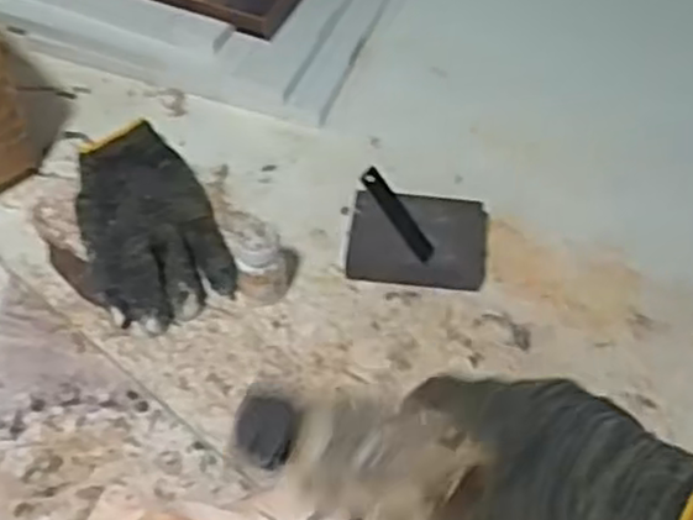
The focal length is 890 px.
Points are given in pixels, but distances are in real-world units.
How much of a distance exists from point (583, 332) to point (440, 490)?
0.804 ft

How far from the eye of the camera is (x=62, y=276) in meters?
0.65

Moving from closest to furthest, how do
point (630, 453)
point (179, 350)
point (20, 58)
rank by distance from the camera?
point (630, 453) < point (179, 350) < point (20, 58)

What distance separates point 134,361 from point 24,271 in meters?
0.12

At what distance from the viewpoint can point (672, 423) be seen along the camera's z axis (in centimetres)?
59.0

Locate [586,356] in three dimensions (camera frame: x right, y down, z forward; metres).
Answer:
(0.168, 0.067, 0.621)

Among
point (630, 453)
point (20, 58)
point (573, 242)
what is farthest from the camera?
point (20, 58)

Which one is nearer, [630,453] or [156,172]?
[630,453]

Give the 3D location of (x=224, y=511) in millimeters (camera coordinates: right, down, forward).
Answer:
(-67, 140, 509)

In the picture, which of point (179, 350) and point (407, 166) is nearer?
point (179, 350)

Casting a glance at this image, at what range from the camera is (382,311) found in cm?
64.1

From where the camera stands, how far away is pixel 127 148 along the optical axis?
0.70m

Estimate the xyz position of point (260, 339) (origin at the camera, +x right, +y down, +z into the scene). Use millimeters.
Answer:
(-59, 54, 622)

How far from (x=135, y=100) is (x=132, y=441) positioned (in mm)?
333

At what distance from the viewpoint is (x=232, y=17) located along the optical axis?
2.559ft

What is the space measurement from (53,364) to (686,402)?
0.42m

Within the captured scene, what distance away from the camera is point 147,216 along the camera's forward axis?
65.3 centimetres

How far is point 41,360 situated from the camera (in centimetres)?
59.1

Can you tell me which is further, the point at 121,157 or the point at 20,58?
the point at 20,58

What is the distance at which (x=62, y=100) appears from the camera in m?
0.78

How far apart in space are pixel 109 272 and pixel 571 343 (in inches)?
12.96

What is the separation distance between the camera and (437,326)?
63.4cm

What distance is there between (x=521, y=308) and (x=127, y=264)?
28.2 centimetres
